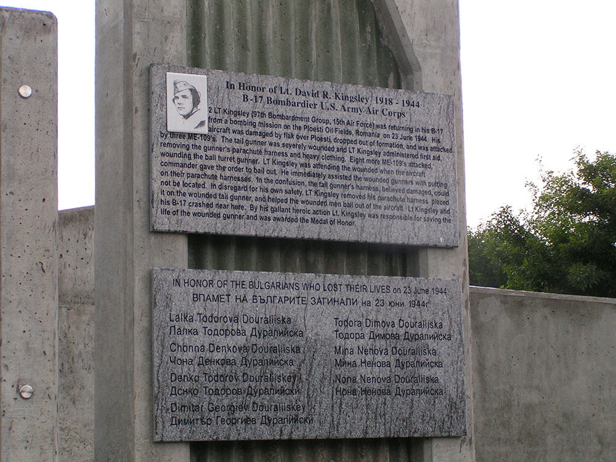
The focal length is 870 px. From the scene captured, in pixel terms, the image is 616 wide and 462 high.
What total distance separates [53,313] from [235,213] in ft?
4.46

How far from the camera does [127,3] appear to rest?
5.06 metres

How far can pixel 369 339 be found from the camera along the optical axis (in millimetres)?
5141

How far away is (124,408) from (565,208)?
1544 cm

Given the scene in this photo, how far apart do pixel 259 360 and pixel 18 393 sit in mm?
1465

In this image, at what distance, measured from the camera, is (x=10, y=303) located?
3.86m

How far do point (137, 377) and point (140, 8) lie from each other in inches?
82.2

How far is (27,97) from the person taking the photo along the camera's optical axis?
4039 millimetres

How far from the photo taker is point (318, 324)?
16.5 feet

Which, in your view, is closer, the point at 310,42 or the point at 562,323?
the point at 310,42

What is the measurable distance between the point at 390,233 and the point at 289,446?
1406 mm

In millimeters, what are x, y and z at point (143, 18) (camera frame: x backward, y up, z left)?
(-5012, 1220, 944)

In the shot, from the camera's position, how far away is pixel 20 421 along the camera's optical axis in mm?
3783

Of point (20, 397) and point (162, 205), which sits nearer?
point (20, 397)

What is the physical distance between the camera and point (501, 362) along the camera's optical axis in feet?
22.2

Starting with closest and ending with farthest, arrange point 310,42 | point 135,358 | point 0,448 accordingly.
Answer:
1. point 0,448
2. point 135,358
3. point 310,42

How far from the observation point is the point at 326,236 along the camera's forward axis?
17.0ft

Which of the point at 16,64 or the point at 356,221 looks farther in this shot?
the point at 356,221

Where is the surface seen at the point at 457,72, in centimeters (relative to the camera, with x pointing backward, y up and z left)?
(-585, 106, -100)

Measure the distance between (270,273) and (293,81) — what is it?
3.91 feet

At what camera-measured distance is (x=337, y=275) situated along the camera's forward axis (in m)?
5.16

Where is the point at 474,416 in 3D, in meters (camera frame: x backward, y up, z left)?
(-6.71, -1.42, -1.28)

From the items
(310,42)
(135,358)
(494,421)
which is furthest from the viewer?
(494,421)
